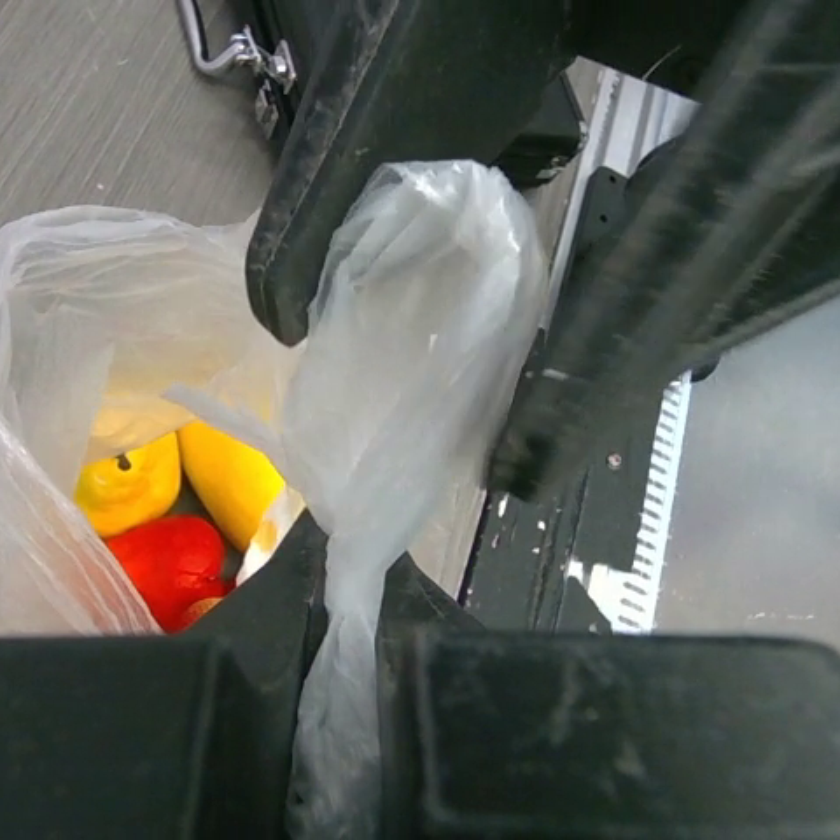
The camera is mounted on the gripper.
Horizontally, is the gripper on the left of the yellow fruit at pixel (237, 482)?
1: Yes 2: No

2

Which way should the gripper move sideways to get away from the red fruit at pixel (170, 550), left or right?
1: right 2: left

1

